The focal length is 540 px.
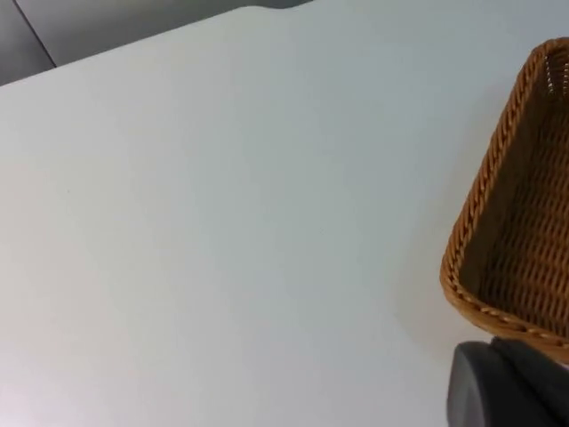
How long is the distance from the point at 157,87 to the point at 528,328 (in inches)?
17.55

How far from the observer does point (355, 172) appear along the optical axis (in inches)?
20.41

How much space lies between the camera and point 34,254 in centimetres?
51.1

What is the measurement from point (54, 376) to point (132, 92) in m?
0.312

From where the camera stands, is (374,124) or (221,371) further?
(374,124)

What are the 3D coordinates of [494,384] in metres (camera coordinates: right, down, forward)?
(0.035, 0.028, 0.094)

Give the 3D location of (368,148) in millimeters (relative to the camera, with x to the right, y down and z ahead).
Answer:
(78, -73, 531)

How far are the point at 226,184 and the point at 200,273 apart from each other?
9.6 centimetres

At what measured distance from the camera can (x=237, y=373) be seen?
0.433 meters

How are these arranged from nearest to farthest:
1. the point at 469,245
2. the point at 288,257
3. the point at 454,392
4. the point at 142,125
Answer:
1. the point at 454,392
2. the point at 469,245
3. the point at 288,257
4. the point at 142,125

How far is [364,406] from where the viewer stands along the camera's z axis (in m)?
0.411

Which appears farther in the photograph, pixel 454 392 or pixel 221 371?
pixel 221 371

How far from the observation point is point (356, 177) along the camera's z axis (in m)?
0.515

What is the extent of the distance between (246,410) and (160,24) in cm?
48.6

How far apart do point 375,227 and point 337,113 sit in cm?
13.9

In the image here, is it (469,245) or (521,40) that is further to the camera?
(521,40)

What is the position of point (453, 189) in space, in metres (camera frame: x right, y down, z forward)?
(0.151, -0.031, 0.497)

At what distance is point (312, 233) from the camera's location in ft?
1.604

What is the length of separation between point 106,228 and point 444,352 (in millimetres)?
321

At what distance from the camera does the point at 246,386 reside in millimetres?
427

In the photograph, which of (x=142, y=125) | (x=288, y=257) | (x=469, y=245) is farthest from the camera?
(x=142, y=125)

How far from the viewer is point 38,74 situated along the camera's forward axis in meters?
0.643

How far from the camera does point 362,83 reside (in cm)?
57.5
